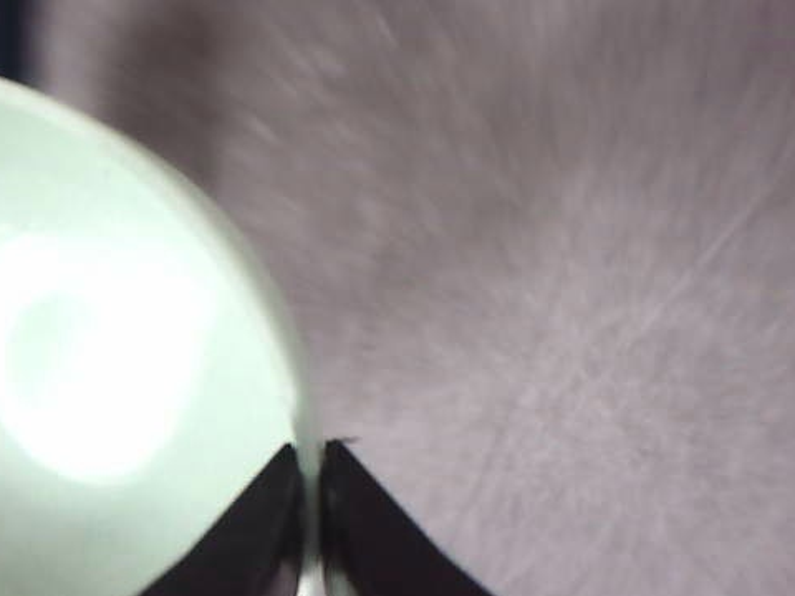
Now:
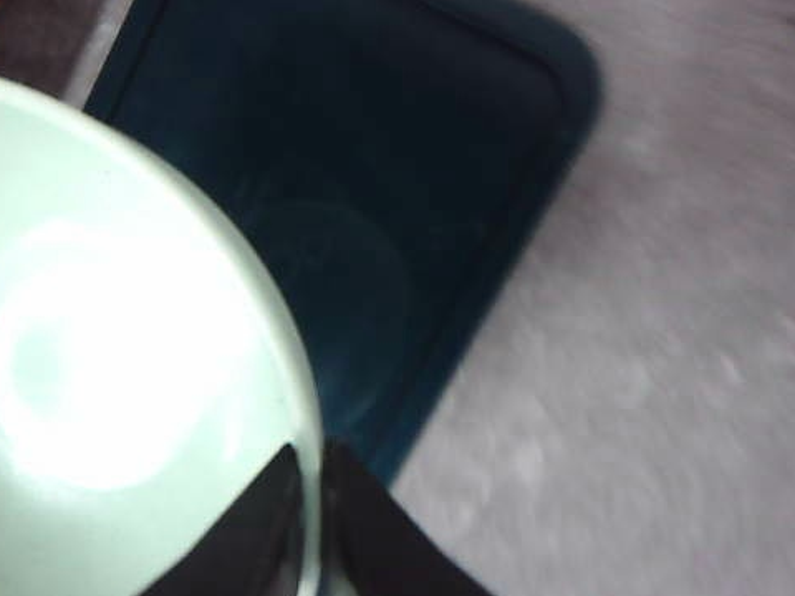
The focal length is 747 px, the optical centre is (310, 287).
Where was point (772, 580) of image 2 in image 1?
[384, 332]
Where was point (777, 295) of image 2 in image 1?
[281, 34]
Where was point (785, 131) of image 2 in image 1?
out of view
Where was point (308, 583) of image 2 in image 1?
moved
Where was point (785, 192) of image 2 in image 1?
out of view
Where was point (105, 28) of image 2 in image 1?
out of view
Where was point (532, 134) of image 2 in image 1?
out of view
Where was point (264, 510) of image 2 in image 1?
on the gripper
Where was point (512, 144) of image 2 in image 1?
out of view
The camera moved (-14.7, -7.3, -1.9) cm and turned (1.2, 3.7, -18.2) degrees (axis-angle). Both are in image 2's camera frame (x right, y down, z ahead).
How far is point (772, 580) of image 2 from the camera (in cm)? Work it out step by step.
Match in image 1: (384, 332)
Lens distortion: small
Corrected for the turn = (384, 332) rotated by (-1.2, -3.7, 18.2) degrees = (316, 361)
Shift in x = 316 - 772 = -456 px
Pixels from centre = 316 - 310 = 6 px
Depth = (focal length * move right - pixels from centre * move ahead) / shift = (747 * (-14.7) - 6 * (-1.9)) / (-456) = (-10980.9 - (-11.4)) / (-456) = -10969.5 / (-456) = 24.1 cm
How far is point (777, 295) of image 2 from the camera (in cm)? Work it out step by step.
Match in image 1: (281, 34)
Lens distortion: small
Corrected for the turn = (281, 34) rotated by (-1.2, -3.7, 18.2) degrees = (311, 47)
Shift in x = 311 - 777 = -466 px
Pixels from centre = 311 - 310 = 1 px
Depth = (focal length * move right - pixels from centre * move ahead) / shift = (747 * (-14.7) - 1 * (-1.9)) / (-466) = (-10980.9 - (-1.9)) / (-466) = -10979 / (-466) = 23.6 cm
